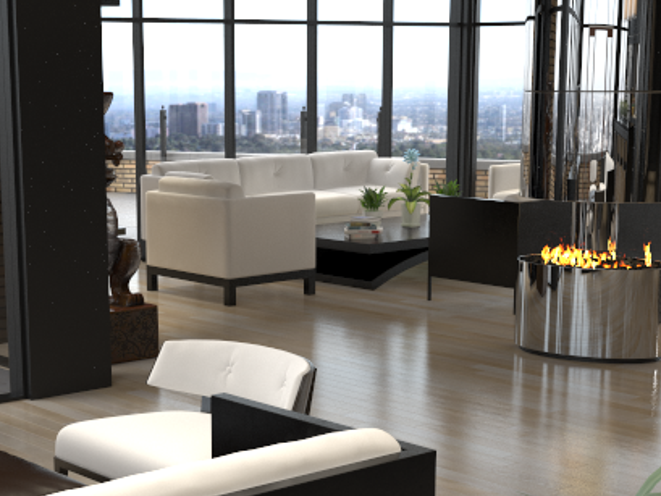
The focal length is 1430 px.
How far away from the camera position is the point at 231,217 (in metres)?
9.88

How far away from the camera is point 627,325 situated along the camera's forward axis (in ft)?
26.2

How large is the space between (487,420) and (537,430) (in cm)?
27

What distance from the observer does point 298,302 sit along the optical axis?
10.1m

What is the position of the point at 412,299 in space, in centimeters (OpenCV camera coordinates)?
(58, 37, 1026)

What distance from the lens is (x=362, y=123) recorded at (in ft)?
46.2

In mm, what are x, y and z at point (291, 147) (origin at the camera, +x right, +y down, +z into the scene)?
(-369, -927, 13479)

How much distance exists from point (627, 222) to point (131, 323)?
403cm

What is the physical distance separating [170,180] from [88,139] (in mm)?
3285

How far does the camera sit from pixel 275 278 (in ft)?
33.5

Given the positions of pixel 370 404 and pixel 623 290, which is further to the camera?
pixel 623 290

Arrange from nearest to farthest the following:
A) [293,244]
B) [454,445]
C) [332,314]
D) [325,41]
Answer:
[454,445] < [332,314] < [293,244] < [325,41]

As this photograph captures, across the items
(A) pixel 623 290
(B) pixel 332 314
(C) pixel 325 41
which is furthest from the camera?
(C) pixel 325 41

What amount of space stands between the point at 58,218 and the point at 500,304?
3.94 metres

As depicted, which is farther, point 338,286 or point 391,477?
point 338,286

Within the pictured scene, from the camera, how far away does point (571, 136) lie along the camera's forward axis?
7989 mm

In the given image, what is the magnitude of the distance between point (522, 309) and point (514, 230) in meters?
1.34

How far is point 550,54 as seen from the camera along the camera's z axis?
8.03m

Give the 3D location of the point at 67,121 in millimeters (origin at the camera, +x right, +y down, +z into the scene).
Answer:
(-1306, -623, 7081)

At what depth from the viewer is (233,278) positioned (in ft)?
32.6

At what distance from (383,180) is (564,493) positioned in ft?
26.4

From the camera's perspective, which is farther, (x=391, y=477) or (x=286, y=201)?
(x=286, y=201)

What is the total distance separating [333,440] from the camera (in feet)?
10.7
